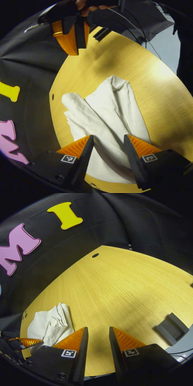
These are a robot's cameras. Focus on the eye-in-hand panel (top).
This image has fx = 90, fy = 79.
how far apart the trousers near <108, 117> and the desk near <166, 102>
Answer in centimetres. 10.9 centimeters
distance from camera to the trousers near <108, 117>? Answer in centimetres. 15.7 centimeters
I want to know how far the desk near <166, 102> is from the camera. Answer in centimetres. 9.9 centimeters
Camera-to-point <173, 89> range? Answer in centimetres. 9.1 centimeters
From this vantage point, how far off is point <159, 133>? Answer in centimetres. 9.8 centimeters
Tell which is farther away: point <174, 90> or point <148, 69>. Point <148, 69>
